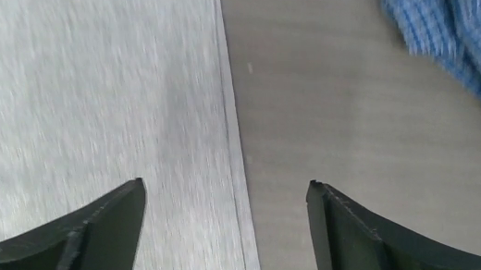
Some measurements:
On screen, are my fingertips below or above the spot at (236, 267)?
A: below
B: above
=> B
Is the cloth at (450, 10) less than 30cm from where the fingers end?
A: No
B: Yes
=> B
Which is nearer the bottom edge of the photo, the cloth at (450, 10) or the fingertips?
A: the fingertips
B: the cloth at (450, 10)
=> A
